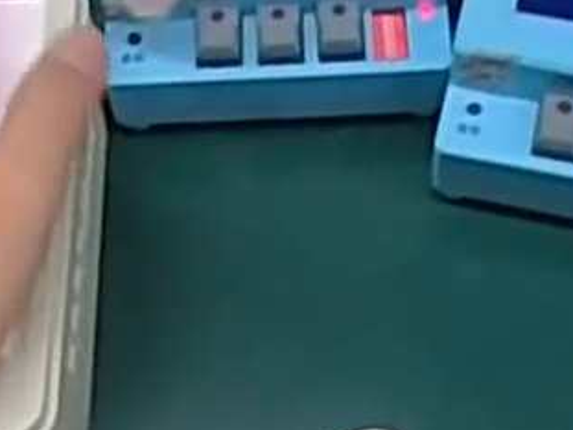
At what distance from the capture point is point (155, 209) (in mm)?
414

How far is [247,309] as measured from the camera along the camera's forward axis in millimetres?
401

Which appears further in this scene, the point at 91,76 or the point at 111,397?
the point at 111,397

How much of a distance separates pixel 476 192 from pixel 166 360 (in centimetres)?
10.1

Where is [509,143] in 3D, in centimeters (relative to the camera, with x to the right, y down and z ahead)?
(6.2, -2.0, 38.6)

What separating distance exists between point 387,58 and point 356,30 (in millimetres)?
12

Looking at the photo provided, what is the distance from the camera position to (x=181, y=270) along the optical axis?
0.406m

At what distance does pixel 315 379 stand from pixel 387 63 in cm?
9.2

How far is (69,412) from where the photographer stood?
1.249ft

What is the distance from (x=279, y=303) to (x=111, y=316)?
1.87 inches

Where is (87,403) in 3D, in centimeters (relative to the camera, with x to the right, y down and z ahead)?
(-5.4, 5.1, 38.3)

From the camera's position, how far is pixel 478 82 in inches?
15.43

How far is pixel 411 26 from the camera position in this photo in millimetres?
407

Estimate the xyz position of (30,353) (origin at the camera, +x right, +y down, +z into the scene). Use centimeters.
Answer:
(-6.1, 3.3, 33.6)

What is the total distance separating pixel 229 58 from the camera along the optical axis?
0.402m

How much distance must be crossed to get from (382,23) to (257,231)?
7.1 cm

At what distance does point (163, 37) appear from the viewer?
40.5 cm

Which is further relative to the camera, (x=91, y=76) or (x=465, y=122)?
(x=465, y=122)

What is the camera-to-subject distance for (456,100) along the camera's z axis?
15.45 inches

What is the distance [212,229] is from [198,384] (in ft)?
0.157
